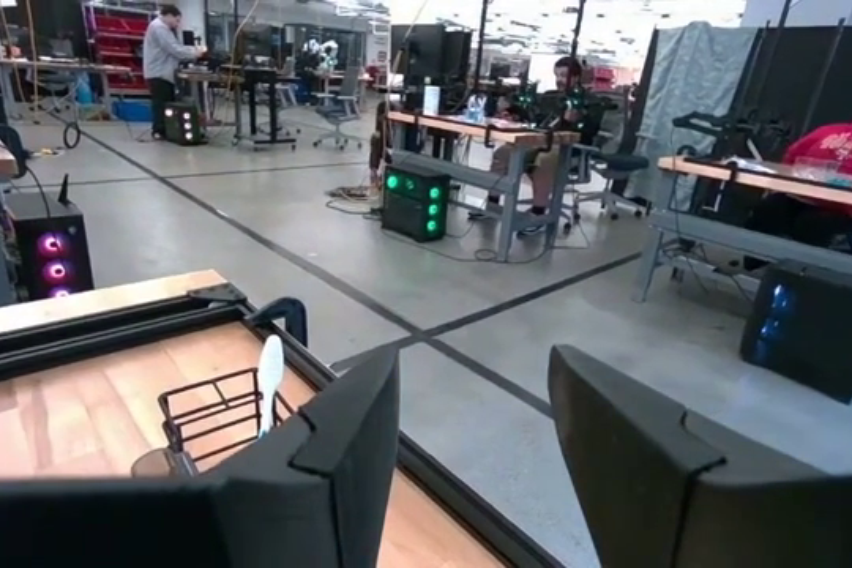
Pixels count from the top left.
**Question:** I need the distance between the fingertips and the white toothbrush at pixel (272, 355).
A: 0.217 meters
B: 0.459 meters
**Answer:** A: 0.217 meters

